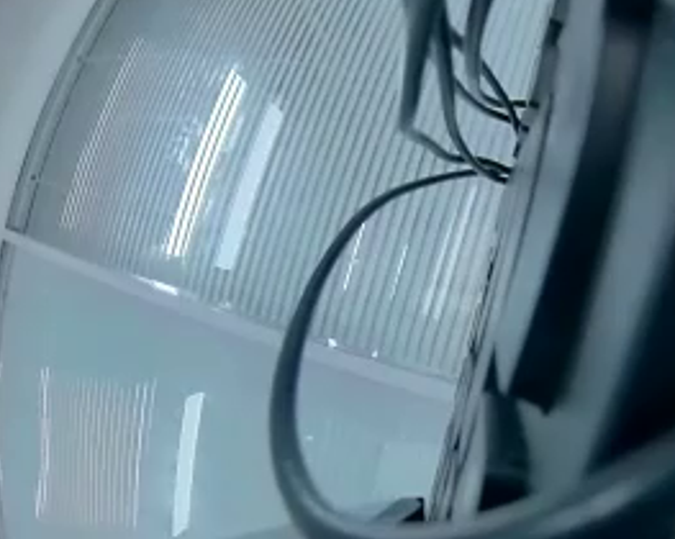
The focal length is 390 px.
Depth comparison of the spot at pixel 245,301 and the spot at pixel 219,44: the farther is the spot at pixel 219,44.
The distance from the spot at pixel 265,39 to the spot at pixel 427,242 is 61.6 centimetres.
The range from the camera to the spot at pixel 265,39 is 86.4 centimetres.
The depth of the spot at pixel 157,442 is 84.6 centimetres.
From the viewpoint of this photo, the spot at pixel 427,242 is 65.1 centimetres away.
